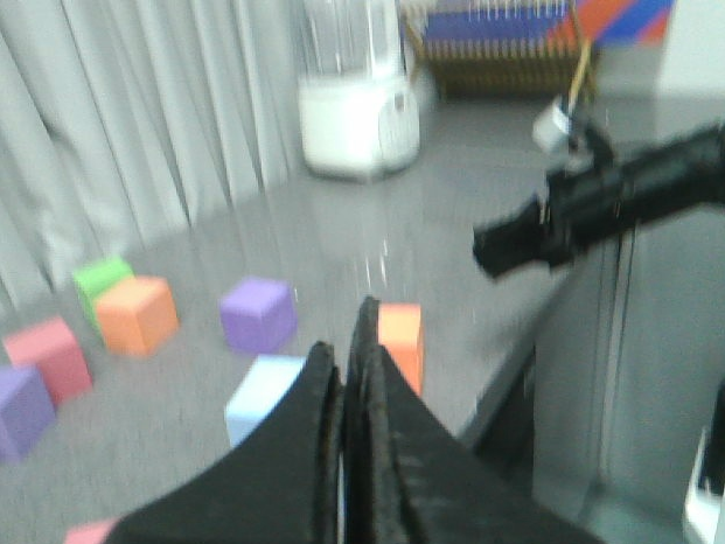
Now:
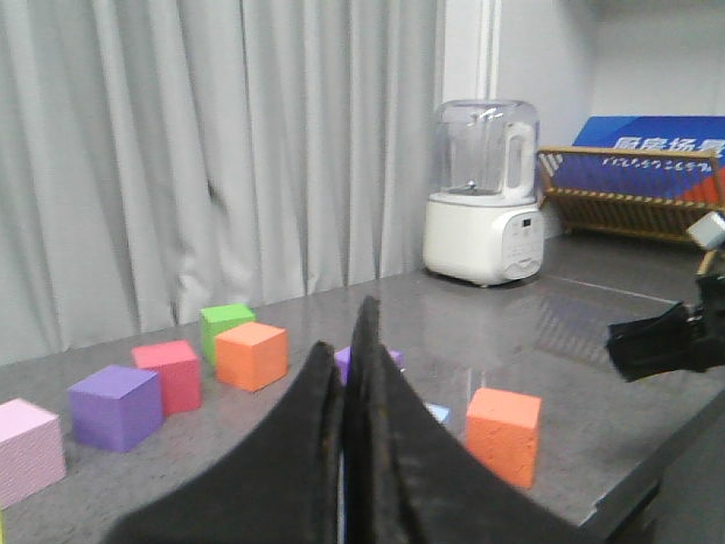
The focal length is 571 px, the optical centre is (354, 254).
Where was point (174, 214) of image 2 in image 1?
[13, 170]
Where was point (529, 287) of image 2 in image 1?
[410, 164]
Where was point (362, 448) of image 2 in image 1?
on the gripper
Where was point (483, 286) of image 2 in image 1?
[367, 176]
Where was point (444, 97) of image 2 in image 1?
out of view
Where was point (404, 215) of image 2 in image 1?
[275, 113]
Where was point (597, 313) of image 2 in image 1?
[473, 187]
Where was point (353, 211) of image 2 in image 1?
[218, 123]
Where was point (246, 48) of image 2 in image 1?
out of view
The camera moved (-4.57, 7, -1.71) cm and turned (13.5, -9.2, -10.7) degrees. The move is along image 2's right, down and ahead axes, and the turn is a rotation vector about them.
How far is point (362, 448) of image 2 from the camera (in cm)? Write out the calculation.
In image 1: it moves with the camera, so can't triangulate
Estimated depth ≈ 9.5 cm
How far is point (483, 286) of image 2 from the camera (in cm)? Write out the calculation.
In image 1: (367, 176)
Lens distortion: small
Corrected for the turn = (367, 176) rotated by (-13.5, 9.2, 10.7) degrees = (461, 323)
Parallax in y = 323 - 286 = 37 px
Pixels from centre = 323 - 254 = 69 px
Depth = (focal length * move down - pixels from centre * move ahead) / parallax = (571 * 7 - 69 * (-1.71)) / 37 = (3997 - (-117.99)) / 37 = 4114.99 / 37 = 111.2 cm
